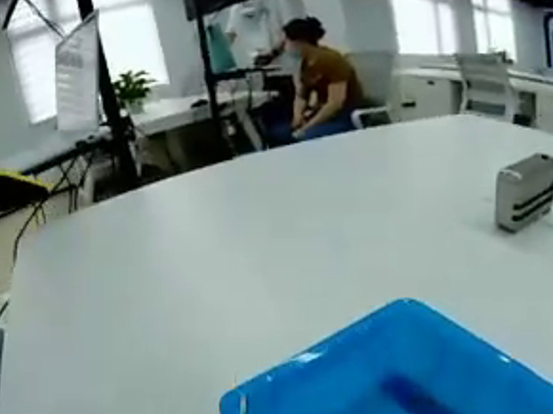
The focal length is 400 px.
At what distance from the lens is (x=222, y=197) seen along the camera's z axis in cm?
57.1

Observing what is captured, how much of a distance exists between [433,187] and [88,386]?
0.467 meters

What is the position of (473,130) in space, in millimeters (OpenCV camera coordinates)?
(454, -196, 849)

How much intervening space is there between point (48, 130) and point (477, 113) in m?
3.777

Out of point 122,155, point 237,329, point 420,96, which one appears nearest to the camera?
point 237,329

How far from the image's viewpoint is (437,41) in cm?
497.3

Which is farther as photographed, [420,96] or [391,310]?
[420,96]

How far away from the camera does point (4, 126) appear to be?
10.944 ft

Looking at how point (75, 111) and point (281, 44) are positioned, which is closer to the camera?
point (75, 111)

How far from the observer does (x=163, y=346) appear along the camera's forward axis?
0.275 meters

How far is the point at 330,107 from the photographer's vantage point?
6.567 ft

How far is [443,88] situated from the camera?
2.778 meters

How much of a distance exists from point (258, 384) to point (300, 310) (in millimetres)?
135

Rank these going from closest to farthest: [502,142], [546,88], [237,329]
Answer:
[237,329], [502,142], [546,88]

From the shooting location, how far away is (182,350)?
26.9 cm

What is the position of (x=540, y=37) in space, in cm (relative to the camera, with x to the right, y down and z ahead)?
(487.5, -346.4, 587.4)

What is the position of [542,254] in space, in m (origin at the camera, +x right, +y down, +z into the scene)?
(0.261, 0.031, 0.332)

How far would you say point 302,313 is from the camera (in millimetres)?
293

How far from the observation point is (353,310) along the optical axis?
290 millimetres

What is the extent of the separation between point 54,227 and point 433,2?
5.748m

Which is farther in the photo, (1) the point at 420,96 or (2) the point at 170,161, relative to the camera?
(1) the point at 420,96

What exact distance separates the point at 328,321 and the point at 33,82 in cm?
416.1

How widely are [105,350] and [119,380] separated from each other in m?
0.043
